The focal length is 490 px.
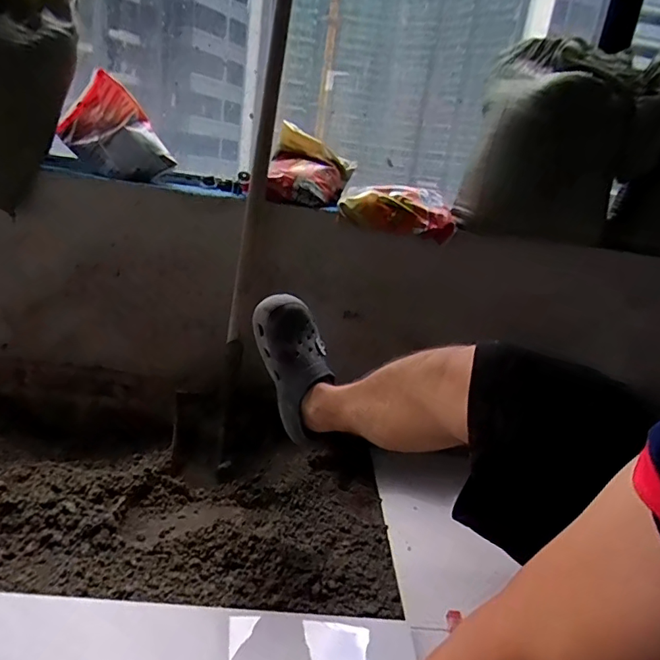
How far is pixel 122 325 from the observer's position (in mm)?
1158

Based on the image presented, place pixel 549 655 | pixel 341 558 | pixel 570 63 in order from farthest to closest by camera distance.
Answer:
pixel 570 63, pixel 341 558, pixel 549 655

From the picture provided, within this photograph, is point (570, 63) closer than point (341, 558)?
No

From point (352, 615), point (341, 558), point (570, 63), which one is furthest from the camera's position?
point (570, 63)

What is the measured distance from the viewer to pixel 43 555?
0.793 m

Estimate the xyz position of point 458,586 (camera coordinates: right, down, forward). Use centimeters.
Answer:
(22.5, 45.1, 85.9)

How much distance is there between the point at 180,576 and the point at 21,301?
2.379ft

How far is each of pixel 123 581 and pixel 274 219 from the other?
0.722 meters

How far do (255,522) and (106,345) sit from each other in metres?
0.567

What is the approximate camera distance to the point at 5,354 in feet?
3.727

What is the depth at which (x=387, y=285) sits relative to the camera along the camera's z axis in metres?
1.110

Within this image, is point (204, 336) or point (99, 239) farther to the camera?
point (204, 336)

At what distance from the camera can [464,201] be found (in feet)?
3.684

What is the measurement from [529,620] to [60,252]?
110.1 cm

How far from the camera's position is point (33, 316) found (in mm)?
1129

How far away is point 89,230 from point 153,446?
0.563 m

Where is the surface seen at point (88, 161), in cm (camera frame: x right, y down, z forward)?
(-53.4, -37.2, 108.0)

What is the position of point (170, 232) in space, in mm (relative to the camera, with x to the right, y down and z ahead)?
(-339, -209, 1041)

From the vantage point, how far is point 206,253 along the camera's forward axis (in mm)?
1056

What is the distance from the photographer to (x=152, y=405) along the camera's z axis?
1224mm

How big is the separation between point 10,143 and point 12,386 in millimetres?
567

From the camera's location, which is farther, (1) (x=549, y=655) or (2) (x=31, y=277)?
(2) (x=31, y=277)

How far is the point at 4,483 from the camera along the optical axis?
0.863 metres
